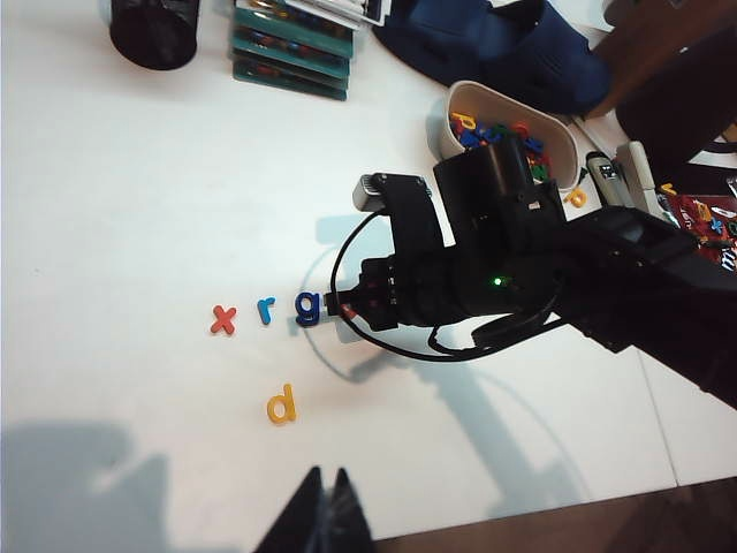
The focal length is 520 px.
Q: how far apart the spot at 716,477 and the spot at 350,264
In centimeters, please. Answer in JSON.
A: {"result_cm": 49.4}
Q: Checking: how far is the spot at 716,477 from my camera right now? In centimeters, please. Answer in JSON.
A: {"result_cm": 60.9}
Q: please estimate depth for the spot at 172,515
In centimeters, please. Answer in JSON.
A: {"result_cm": 39.6}
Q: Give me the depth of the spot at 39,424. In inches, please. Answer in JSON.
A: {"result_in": 15.2}
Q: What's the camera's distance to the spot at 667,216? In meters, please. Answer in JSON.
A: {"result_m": 0.721}
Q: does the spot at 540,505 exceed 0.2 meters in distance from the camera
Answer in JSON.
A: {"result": true}
